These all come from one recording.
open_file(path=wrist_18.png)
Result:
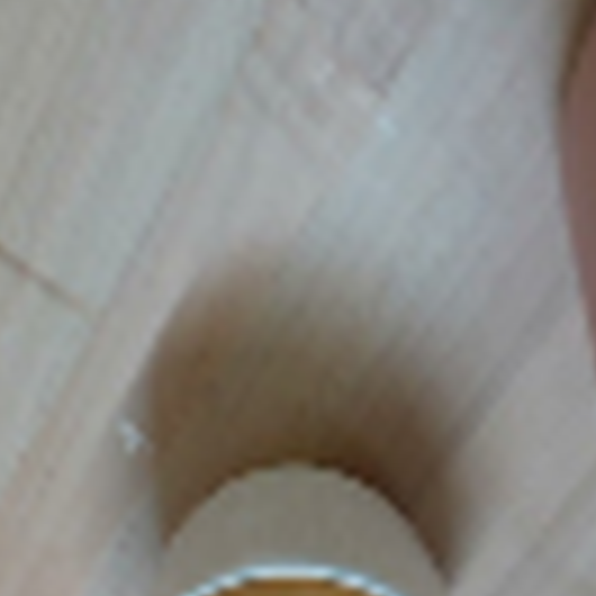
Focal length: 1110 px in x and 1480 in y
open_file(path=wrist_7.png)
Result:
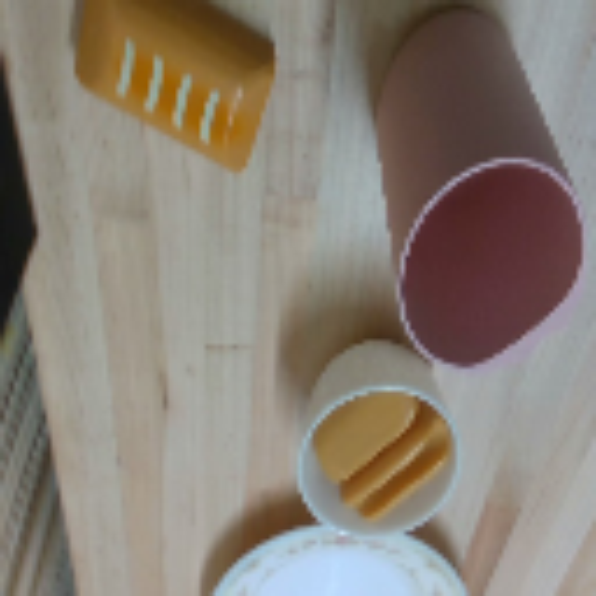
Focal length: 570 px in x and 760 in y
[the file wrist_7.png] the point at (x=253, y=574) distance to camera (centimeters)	48.5
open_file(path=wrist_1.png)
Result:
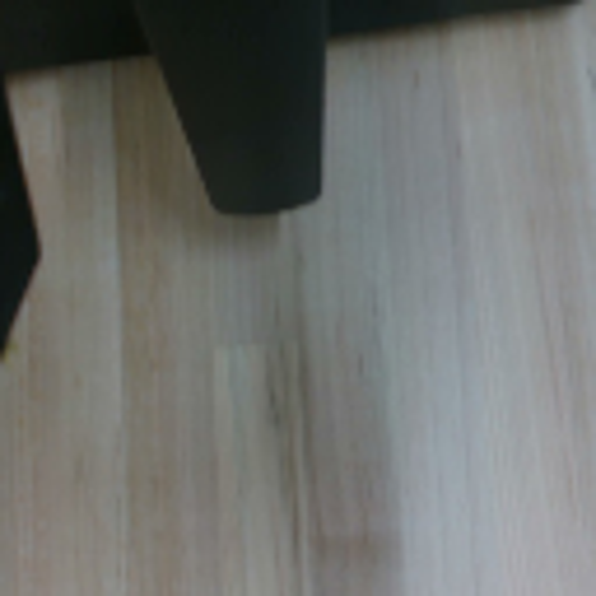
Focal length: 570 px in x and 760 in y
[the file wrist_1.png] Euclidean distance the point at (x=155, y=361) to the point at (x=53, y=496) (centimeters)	4.9
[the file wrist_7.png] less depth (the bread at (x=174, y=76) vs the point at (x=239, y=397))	bread at (x=174, y=76)
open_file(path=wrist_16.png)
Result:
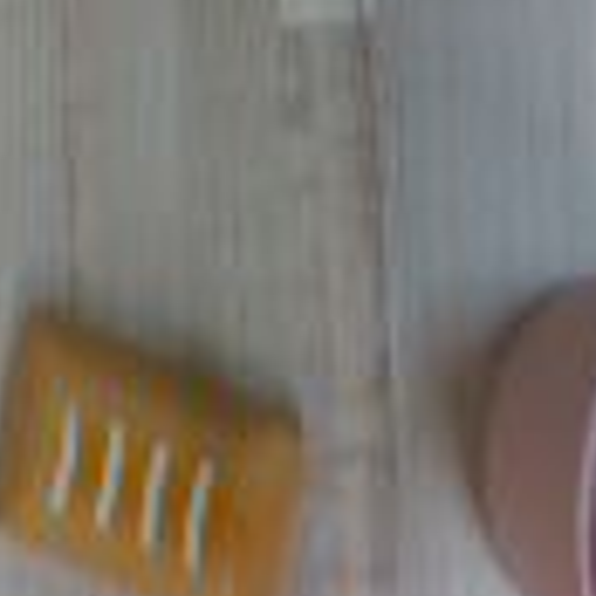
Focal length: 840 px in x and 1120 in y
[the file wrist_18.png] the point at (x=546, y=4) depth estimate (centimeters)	26.9
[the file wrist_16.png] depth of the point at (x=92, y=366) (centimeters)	26.2
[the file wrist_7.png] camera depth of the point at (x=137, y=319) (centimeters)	38.4
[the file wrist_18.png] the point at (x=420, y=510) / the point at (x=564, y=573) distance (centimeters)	4.8
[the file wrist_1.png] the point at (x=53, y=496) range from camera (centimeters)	20.1
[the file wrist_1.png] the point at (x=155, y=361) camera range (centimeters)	20.5
